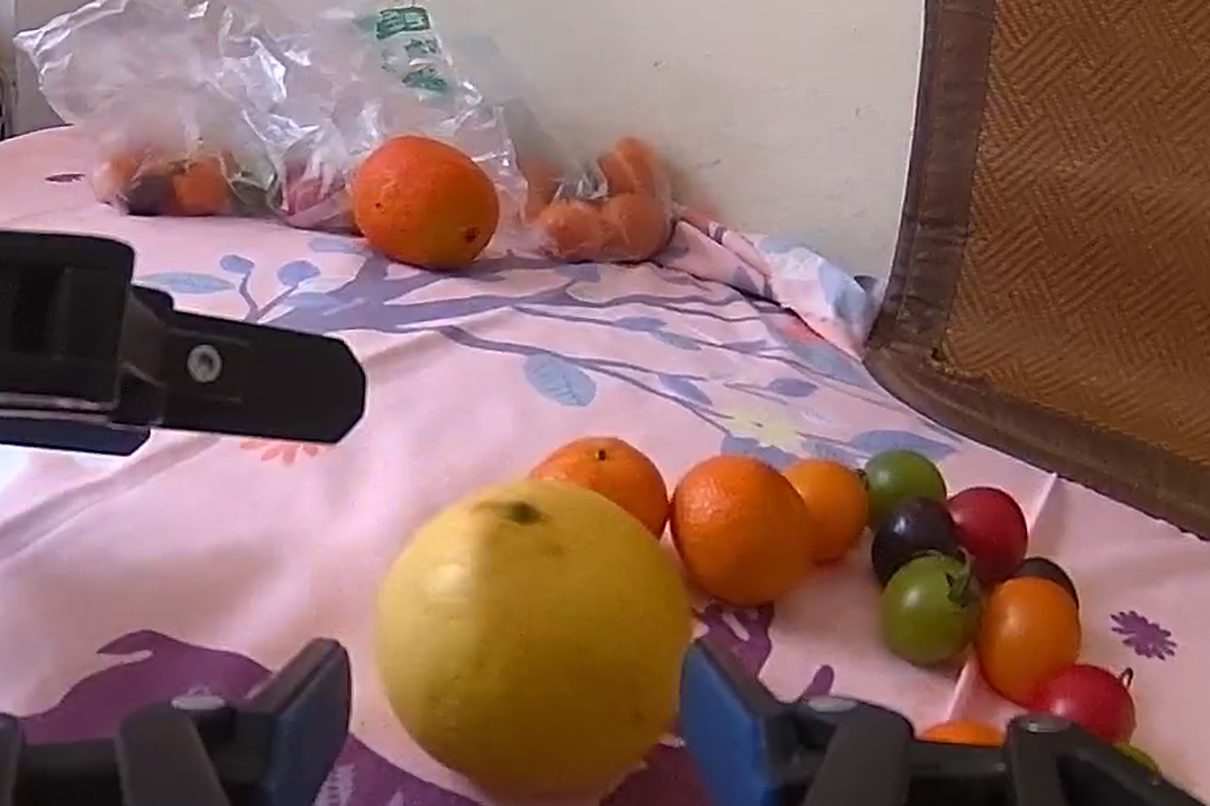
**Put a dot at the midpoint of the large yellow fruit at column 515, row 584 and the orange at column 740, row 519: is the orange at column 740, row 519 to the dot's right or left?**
right

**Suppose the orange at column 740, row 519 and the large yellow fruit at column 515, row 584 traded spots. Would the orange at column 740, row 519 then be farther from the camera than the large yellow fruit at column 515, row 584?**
no

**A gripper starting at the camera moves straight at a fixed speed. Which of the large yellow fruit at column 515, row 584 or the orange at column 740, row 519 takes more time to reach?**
the orange

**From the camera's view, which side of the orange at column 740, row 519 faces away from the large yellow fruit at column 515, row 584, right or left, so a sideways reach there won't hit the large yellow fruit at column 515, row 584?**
right

